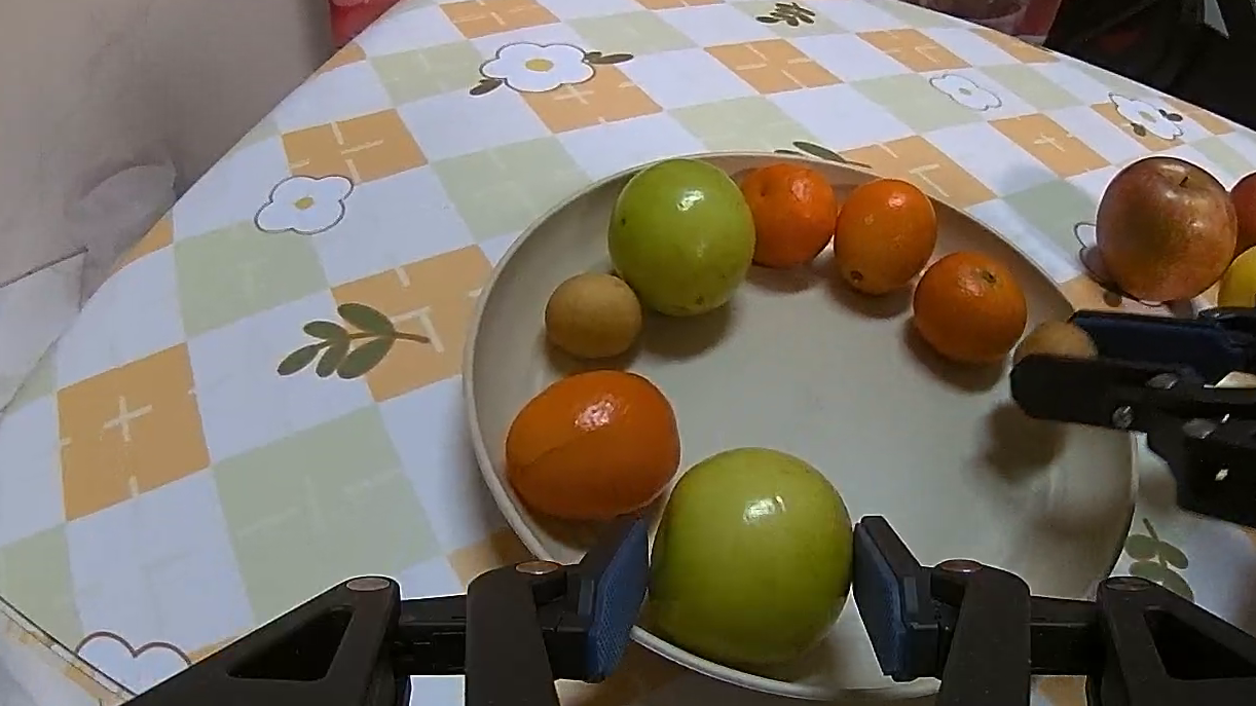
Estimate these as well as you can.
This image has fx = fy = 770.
In this photo, the way the beige plate at [862, 399] must go, left or right, to reach the small brown fruit at [592, 316] is left.
Vertical direction in the photo, the beige plate at [862, 399] to the green apple: down.
The vertical direction in the picture that takes the green fruit at [681, 236] to the green apple is down.
toward the green fruit at [681, 236], the camera-relative depth direction for the green apple: farther
In distance from the camera, the green apple compared with the beige plate at [862, 399] is closer.
In this shot, the vertical image direction of the small brown fruit at [592, 316] with respect to the green apple is up.
